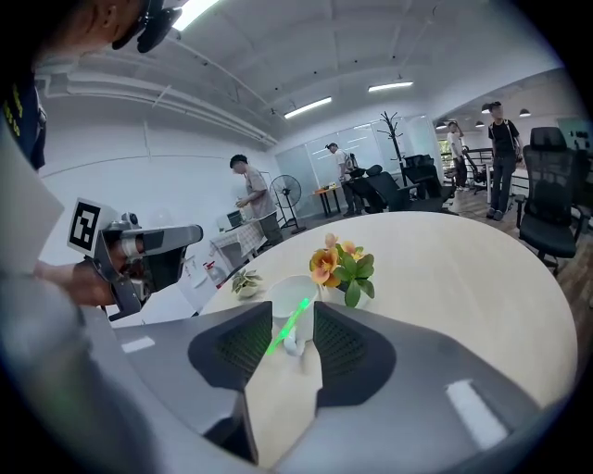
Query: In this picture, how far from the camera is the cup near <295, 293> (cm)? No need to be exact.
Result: 29
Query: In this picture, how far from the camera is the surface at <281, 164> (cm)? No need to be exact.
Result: 451
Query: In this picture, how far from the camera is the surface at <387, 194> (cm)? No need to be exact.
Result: 150
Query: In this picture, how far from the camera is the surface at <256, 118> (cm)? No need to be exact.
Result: 332
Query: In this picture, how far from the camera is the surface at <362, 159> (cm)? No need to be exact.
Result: 385
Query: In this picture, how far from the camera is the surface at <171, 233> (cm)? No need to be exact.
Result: 15
